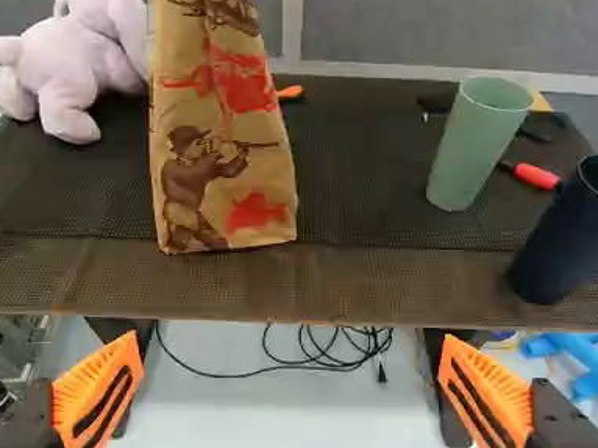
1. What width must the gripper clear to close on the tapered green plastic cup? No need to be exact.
8 cm.
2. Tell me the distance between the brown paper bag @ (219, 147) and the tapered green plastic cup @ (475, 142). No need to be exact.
33 cm.
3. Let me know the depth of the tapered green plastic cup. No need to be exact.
48 cm.
